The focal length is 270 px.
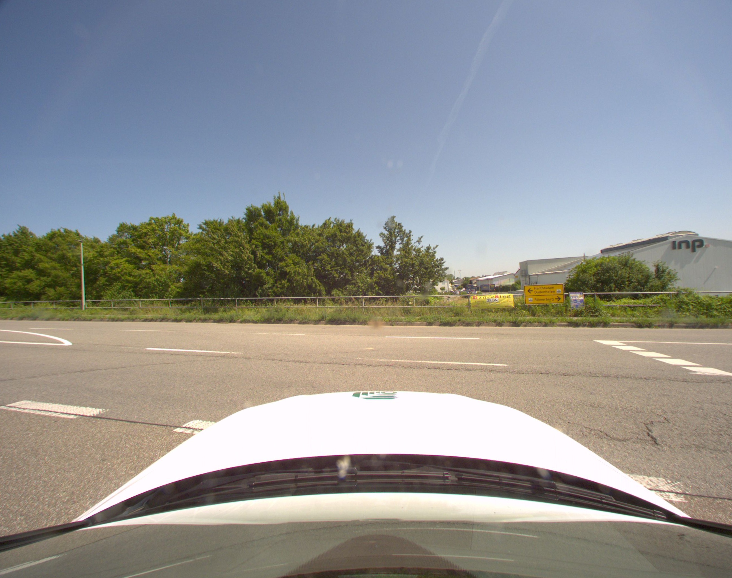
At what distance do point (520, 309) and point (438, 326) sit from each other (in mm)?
3819

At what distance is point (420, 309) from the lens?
15669 mm

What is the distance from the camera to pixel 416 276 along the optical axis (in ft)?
60.3

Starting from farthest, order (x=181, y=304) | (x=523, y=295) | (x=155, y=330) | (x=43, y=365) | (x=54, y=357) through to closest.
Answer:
(x=181, y=304) → (x=523, y=295) → (x=155, y=330) → (x=54, y=357) → (x=43, y=365)

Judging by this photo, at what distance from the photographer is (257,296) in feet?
68.3

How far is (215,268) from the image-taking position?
21.4 meters

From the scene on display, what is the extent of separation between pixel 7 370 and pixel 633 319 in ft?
60.8

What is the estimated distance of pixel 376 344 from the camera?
7.66 meters

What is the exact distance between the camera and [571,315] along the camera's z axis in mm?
11436

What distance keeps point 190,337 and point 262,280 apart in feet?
35.2

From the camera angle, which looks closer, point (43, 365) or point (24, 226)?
point (43, 365)

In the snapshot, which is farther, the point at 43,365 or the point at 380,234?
the point at 380,234

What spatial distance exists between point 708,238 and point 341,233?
52.2 metres

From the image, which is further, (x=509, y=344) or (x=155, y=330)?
(x=155, y=330)

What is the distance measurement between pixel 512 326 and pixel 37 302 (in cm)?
4205

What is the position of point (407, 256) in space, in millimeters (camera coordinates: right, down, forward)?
(2560, -2116, 19115)

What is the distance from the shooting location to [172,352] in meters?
7.03

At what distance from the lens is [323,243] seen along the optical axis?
789 inches

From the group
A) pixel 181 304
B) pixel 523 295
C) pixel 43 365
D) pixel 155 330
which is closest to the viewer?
pixel 43 365

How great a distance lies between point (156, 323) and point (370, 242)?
14.7m

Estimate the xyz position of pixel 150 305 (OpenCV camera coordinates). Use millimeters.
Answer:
(-17525, 1400, 21784)

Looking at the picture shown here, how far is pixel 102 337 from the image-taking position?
396 inches

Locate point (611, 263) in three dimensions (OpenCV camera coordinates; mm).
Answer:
(20546, -2025, 23399)
